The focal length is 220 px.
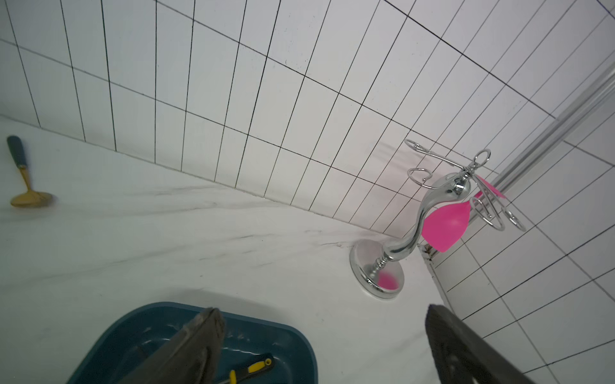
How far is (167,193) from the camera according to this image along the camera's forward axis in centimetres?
44.5

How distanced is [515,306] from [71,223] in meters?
0.86

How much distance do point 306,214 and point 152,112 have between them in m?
0.40

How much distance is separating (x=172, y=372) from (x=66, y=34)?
540mm

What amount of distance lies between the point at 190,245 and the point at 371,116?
17.65 inches

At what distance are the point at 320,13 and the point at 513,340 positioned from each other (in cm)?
72.8

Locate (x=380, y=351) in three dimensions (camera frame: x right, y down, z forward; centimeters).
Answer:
(11.9, 27.9, 40.4)

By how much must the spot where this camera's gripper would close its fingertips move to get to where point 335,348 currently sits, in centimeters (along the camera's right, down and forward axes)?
(3.3, 20.4, 27.9)

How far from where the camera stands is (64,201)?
35.5 cm

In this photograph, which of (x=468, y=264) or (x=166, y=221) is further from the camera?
(x=468, y=264)

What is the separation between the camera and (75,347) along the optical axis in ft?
0.82

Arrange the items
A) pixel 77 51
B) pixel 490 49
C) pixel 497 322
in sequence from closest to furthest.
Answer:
pixel 77 51 < pixel 490 49 < pixel 497 322

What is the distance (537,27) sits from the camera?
1.308 feet

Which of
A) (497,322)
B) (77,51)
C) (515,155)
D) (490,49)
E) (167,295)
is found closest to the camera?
(167,295)

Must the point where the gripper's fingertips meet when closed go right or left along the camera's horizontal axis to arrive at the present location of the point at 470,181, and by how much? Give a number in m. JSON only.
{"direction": "right", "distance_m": 0.274}

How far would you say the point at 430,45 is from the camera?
0.41 m

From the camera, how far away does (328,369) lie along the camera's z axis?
0.35 meters

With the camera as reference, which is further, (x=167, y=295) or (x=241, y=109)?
(x=241, y=109)

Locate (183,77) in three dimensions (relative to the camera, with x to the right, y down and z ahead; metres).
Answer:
(-0.244, -0.198, 0.395)

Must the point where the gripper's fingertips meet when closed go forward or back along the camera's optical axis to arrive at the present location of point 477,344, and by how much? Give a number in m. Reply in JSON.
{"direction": "back", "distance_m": 0.027}

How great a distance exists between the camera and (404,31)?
1.301 feet

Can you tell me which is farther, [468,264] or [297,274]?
[468,264]

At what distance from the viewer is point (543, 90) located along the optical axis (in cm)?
46.1

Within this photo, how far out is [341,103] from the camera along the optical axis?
470mm

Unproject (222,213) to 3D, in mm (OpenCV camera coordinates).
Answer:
(-205, 43, 471)

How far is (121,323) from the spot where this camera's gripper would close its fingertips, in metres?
0.27

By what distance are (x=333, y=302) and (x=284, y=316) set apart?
10.8cm
